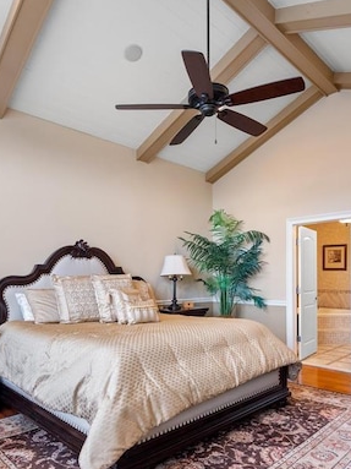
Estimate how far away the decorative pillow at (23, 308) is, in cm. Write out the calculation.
Edge pixels: (19, 292), (30, 321)
Actual size ≈ 33.0 cm
Size in pixels = √((30 − 19)² + (321 − 292)²) = 31 px
Focal length ≈ 350 px
Depth = focal length × actual size ÷ size in pixels = 350 × 33.0 ÷ 31 = 372.6 cm
